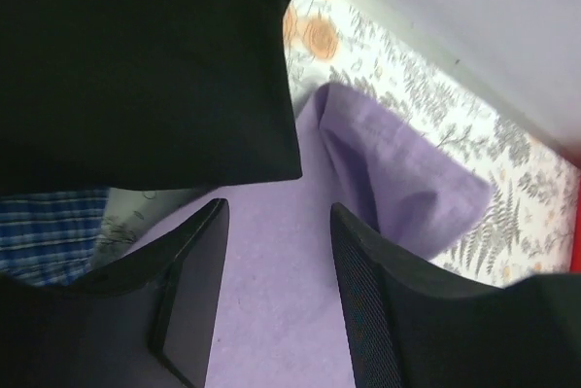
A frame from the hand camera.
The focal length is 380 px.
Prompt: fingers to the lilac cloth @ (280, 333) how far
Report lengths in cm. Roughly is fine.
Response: 12

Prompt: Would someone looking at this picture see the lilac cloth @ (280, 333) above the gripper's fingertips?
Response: no

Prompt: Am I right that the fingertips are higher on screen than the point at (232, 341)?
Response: yes

